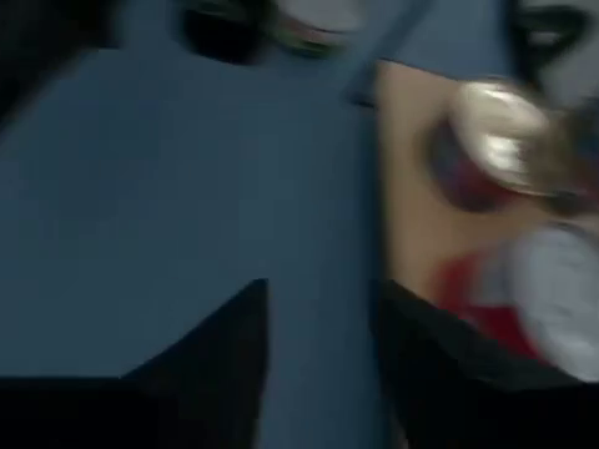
Q: Is the spot at pixel (222,77) nearer the camera than the spot at pixel (524,291), or is it the reverse?
A: the spot at pixel (524,291)
Q: Which sits closer to the camera, the spot at pixel (8,314) or the spot at pixel (171,67), in this frame?
A: the spot at pixel (8,314)
Q: Measure the spot at pixel (100,220) to the spot at pixel (8,314), straight line. Round it.
A: about 7 centimetres
Q: Camera distance of the spot at pixel (197,318)? Round it.
A: about 24 centimetres
Q: At what distance from the camera does the spot at pixel (100,220) appear? Round it.
A: about 24 centimetres
Q: Any idea how far the spot at pixel (197,318) is from the spot at pixel (524,291)? Round it.
A: about 17 centimetres
Q: Estimate depth: the spot at pixel (135,307). Round it.
A: about 23 centimetres
